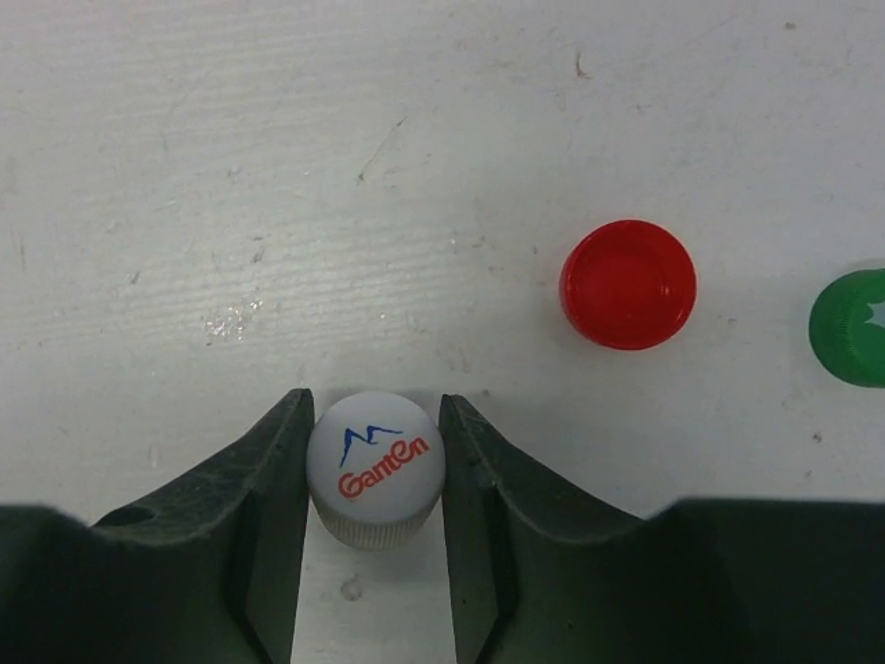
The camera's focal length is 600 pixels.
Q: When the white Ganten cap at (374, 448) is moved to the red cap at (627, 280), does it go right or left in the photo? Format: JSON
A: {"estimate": "right"}
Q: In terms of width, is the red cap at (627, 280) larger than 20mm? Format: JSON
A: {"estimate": true}
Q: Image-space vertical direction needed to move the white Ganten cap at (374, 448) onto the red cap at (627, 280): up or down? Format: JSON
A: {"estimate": "up"}
